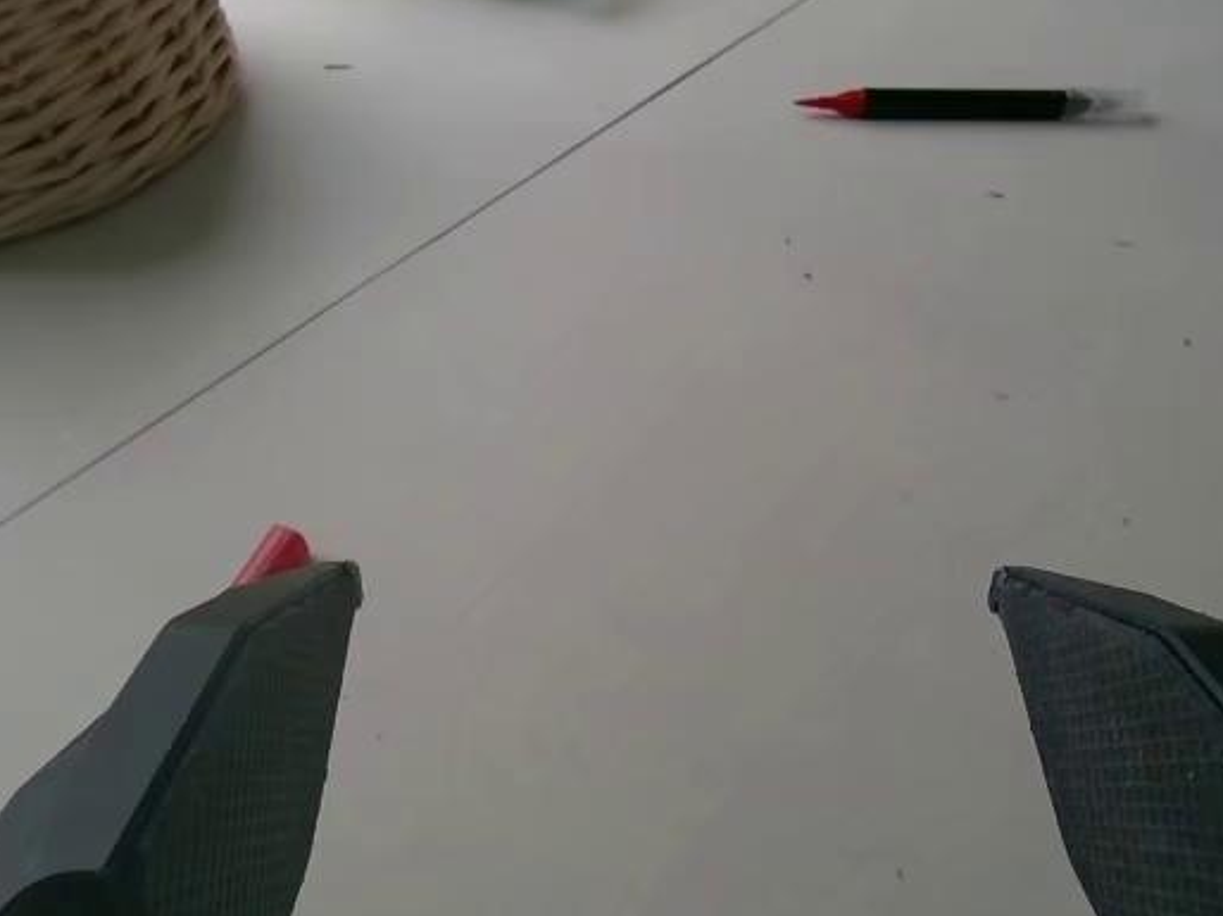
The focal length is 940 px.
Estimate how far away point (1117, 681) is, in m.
0.08
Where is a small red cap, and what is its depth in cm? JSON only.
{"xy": [286, 550], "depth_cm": 25.6}
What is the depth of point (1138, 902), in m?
0.08
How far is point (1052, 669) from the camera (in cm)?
9.2
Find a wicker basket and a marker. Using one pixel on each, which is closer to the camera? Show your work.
Wicker basket: at (15, 86), depth: about 30.7 cm
Marker: at (862, 103), depth: about 37.4 cm
Comparison: 30.7 < 37.4
Answer: wicker basket
